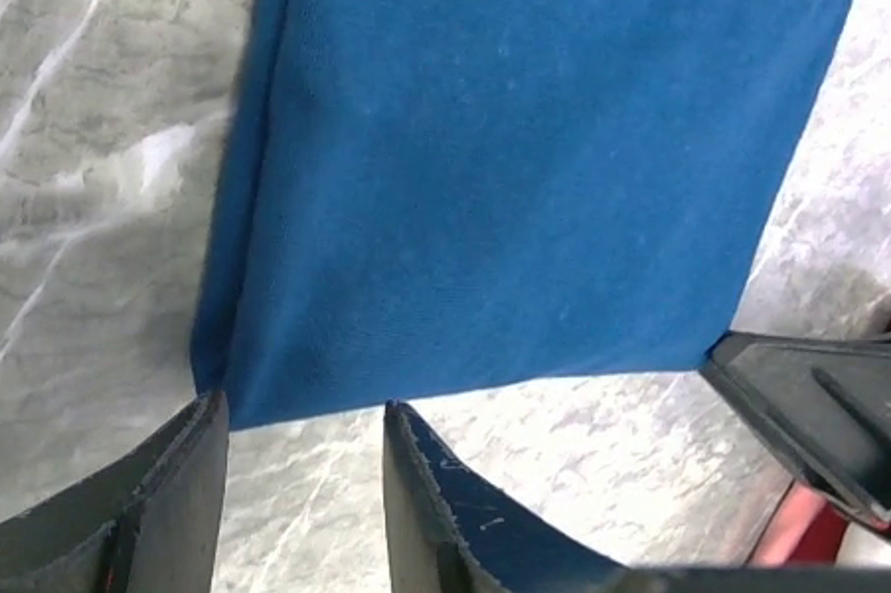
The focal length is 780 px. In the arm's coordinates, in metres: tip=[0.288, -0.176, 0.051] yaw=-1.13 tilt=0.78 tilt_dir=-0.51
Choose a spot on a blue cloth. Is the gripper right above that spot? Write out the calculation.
Blue cloth: pixel (538, 62)
Going straight down, the gripper lands at: (210, 345)
Error right in the image: about 0.088 m
Error up in the image: about 0.056 m
Image right, in the arm's axes = (cos(yaw), sin(yaw)) = (cos(-1.13), sin(-1.13)) = (0.427, -0.904)
Image up, in the arm's axes = (-sin(yaw), cos(yaw)) = (0.904, 0.427)
Move = error right * image right + error up * image up = 0.088 * (0.427, -0.904) + 0.056 * (0.904, 0.427) = (0.088, -0.056) m
Target = tip + move = (0.288, -0.176) + (0.088, -0.056) = (0.376, -0.232) m
Distance to move = sqrt(0.088^2 + (-0.056)^2) = 0.104 m
Lined up (within 0.02 m)? 0.104 >= 0.02, so no
